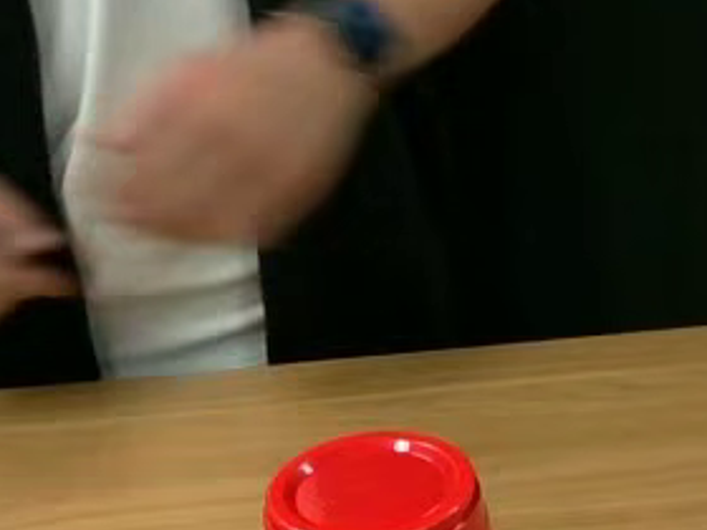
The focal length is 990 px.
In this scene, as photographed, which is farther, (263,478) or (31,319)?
(31,319)

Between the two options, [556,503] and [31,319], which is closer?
[556,503]

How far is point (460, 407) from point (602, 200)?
0.31 metres

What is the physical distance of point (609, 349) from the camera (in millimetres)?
616

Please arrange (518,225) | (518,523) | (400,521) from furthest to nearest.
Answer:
(518,225) > (518,523) > (400,521)

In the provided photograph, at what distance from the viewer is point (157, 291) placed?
26.30 inches

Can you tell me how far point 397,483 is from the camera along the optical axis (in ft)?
0.93

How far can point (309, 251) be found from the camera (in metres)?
0.66

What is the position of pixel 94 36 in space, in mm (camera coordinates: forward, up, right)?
(602, 139, -157)

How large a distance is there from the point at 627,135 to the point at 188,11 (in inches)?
14.91

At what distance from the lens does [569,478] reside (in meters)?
0.48

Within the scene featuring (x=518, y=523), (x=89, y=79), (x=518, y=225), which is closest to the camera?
(x=518, y=523)

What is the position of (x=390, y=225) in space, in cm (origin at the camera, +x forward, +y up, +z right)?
(66.6, 2.6, 2.5)

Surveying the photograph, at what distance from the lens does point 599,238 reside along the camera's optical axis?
0.82 metres

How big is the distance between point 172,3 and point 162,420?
0.832ft

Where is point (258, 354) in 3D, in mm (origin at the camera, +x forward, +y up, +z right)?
(687, -63, -66)

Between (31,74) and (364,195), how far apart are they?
0.735ft

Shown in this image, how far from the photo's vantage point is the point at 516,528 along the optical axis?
0.44 metres

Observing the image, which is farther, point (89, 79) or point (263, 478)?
point (89, 79)

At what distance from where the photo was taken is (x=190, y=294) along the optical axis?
67.0cm

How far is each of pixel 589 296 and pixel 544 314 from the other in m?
0.04

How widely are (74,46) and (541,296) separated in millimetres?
425

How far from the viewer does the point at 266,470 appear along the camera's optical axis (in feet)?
1.72
